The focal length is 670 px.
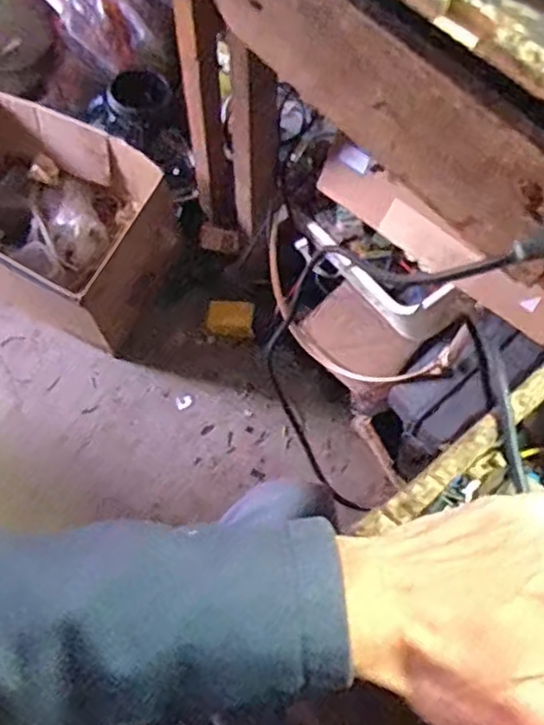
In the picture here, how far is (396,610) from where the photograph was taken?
0.999ft

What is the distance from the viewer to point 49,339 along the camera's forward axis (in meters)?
1.18

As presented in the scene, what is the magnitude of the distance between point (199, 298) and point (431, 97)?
0.75 meters

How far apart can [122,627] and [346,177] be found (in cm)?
66.2

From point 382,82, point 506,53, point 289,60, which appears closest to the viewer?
point 506,53

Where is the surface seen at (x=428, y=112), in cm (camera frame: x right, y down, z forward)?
(11.7, -18.7, 48.9)

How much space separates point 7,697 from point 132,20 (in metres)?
1.22

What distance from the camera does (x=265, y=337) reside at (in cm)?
114.8

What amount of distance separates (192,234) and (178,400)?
0.30m

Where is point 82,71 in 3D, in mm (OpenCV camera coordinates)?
(-379, -581, 1275)

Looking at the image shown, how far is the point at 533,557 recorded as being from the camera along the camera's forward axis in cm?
30.3

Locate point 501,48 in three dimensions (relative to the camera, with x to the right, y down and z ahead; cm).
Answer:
(13.1, -17.9, 37.0)

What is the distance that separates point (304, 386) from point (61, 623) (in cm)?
85.2

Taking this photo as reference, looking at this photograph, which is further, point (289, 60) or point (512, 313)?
point (512, 313)

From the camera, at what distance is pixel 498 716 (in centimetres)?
27.7

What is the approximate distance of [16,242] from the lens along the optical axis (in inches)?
44.28

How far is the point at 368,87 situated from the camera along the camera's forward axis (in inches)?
20.57

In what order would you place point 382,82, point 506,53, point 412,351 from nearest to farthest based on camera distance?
point 506,53 → point 382,82 → point 412,351

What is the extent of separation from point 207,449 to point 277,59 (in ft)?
2.24

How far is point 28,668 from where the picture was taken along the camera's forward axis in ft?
0.99

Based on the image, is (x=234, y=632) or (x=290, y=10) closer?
(x=234, y=632)

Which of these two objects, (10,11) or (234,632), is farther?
(10,11)

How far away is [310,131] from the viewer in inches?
38.17
